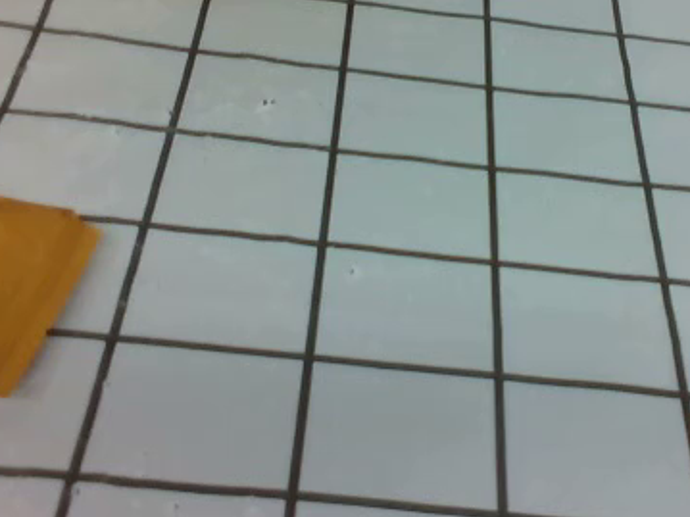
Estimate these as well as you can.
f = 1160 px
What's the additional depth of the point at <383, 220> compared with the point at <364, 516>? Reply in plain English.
6.6 cm farther.

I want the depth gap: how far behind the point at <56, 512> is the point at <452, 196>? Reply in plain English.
By about 8.0 cm.

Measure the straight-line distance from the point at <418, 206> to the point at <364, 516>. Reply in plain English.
About 10.3 cm, straight-line.

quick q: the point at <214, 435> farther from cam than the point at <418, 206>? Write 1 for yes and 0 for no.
0

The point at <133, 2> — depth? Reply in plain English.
Its depth is about 39.3 cm.

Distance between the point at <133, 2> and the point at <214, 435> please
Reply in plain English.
Close to 17.6 cm.

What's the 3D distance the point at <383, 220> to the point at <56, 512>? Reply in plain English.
Around 12.1 cm.

